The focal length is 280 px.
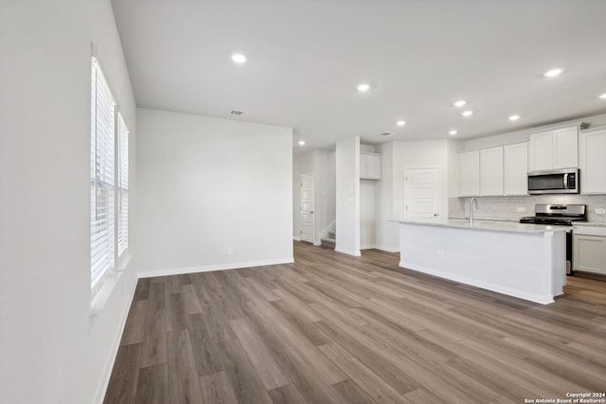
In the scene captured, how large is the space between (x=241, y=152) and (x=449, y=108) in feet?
11.9

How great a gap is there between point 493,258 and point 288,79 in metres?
3.66

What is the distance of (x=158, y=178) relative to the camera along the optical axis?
183 inches

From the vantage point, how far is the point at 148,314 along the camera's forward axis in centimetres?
310

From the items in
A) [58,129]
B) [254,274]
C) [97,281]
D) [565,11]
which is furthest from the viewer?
[254,274]

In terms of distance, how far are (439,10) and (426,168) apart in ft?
16.5

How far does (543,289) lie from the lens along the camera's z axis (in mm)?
3434

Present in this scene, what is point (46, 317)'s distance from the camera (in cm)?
96

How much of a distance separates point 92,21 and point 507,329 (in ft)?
13.4

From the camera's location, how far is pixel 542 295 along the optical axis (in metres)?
3.45

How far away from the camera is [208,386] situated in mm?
1913

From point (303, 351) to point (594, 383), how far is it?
6.65 ft

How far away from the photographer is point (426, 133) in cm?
627

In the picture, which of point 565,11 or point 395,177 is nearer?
point 565,11

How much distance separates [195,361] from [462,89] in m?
4.36

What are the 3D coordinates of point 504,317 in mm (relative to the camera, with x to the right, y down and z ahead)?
(2153, 1236, 3018)

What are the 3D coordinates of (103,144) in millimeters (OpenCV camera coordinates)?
(-1505, -436, 2129)

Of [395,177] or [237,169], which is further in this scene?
[395,177]

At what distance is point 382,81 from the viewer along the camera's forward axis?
3.56 metres

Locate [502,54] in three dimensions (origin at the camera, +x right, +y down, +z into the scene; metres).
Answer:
(2.04, -1.51, 2.88)

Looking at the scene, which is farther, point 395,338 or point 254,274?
point 254,274

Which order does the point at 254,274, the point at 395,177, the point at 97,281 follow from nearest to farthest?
the point at 97,281
the point at 254,274
the point at 395,177

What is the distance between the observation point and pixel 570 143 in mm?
4875
